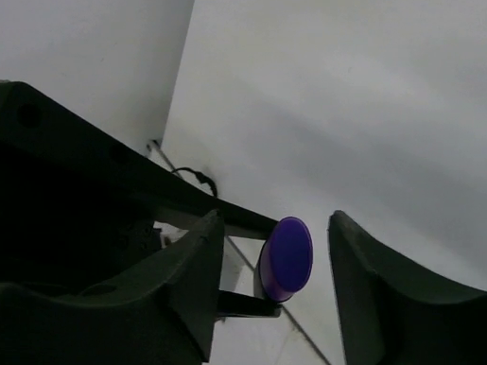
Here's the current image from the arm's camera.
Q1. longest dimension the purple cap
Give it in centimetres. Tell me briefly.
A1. Taking its longest dimension, the purple cap measures about 3.5 cm.

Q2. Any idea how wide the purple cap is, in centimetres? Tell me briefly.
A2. The estimated width of the purple cap is 2.0 cm.

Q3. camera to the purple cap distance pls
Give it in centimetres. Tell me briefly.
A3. In camera coordinates, the purple cap has a depth of 14.4 cm.

